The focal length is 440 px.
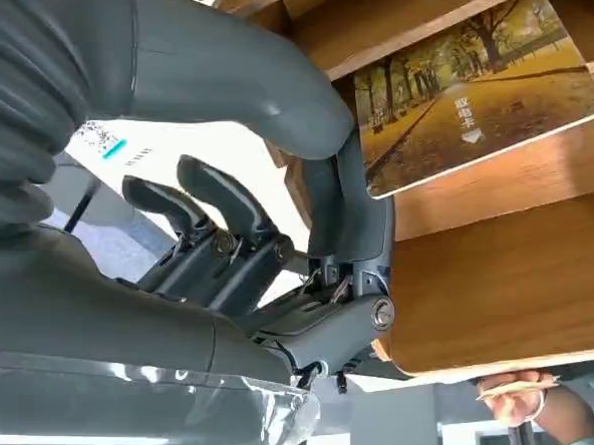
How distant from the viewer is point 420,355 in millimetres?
167

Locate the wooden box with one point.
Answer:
(524,280)

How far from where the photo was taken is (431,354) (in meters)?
0.165

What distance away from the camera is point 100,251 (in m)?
1.782

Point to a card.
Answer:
[478, 89]

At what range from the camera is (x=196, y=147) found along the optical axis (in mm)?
258
